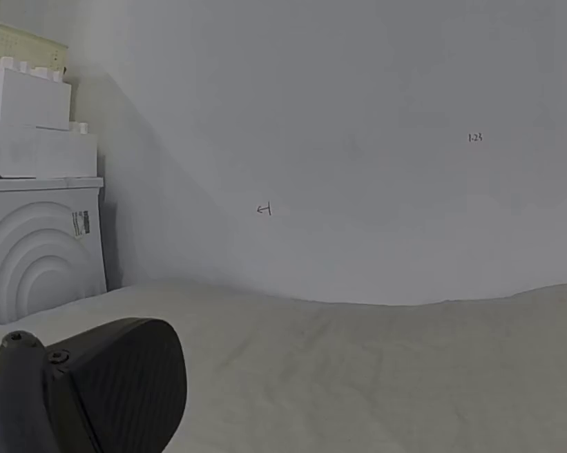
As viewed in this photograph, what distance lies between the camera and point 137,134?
1.385 m

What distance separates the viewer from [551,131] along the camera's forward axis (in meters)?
0.895

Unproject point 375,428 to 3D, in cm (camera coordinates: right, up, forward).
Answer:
(10.8, -29.3, 51.4)

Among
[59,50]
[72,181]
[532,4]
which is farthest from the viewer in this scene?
[59,50]

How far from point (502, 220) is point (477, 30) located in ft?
1.876

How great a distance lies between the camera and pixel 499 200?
0.979 m

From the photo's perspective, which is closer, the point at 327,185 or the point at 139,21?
the point at 327,185

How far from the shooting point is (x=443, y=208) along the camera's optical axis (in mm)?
1038

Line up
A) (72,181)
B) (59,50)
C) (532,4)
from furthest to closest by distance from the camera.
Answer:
(59,50) → (72,181) → (532,4)

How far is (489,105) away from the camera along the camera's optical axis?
94.9 cm

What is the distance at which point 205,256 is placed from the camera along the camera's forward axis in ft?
4.377

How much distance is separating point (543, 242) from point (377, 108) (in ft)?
2.075

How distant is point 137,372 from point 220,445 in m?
0.504

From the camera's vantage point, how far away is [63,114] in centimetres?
119.5

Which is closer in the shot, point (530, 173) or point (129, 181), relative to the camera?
point (530, 173)

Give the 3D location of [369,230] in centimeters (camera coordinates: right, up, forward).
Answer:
(24.5, -1.6, 112.3)

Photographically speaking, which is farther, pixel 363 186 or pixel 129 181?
pixel 129 181

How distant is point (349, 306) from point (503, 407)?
601 mm

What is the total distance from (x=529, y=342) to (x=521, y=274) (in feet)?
1.283

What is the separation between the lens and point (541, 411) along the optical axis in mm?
453

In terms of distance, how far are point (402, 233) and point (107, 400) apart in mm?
1083

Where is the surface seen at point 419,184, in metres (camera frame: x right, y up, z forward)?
(0.380, 0.114, 1.053)

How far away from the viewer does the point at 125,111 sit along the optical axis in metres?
1.397
